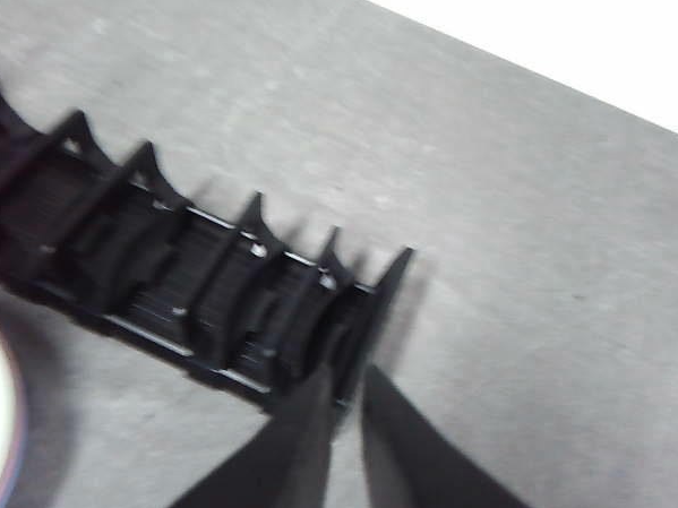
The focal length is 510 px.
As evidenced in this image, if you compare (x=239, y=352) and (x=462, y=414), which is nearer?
(x=239, y=352)

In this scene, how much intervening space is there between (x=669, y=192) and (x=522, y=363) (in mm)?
283

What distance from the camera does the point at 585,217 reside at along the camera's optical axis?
0.483 meters

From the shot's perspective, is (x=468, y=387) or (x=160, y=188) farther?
(x=468, y=387)

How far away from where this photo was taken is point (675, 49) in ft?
1.697

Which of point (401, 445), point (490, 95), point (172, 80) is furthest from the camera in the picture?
point (490, 95)

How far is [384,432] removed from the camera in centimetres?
8.8

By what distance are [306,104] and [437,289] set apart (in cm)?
22.8

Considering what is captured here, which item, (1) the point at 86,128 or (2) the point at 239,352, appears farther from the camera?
(1) the point at 86,128

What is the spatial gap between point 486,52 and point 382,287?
0.404m

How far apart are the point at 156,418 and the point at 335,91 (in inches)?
13.89

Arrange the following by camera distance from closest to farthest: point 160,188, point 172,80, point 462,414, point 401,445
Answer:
1. point 401,445
2. point 160,188
3. point 462,414
4. point 172,80

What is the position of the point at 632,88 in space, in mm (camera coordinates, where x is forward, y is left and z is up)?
(566, -325, 183)

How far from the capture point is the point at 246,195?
0.432 m

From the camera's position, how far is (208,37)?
53.2 centimetres

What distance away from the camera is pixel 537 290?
42.8 cm

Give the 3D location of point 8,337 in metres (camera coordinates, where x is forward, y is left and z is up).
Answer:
(0.335, 0.214, -0.054)

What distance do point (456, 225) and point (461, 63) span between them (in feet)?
0.774

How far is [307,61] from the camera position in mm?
540

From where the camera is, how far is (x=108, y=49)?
497mm

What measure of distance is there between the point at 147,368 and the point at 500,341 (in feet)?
0.848

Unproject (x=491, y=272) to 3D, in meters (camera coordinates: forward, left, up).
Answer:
(0.430, -0.129, -0.015)

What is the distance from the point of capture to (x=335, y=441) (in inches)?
13.12
